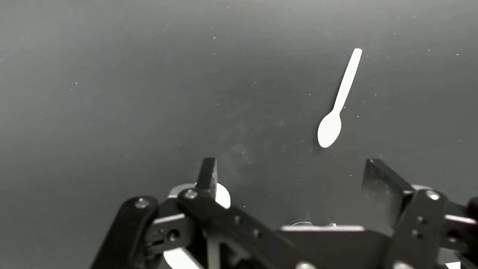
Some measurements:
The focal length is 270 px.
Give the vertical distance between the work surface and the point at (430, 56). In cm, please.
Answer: 0.0
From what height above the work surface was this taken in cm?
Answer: 40.4
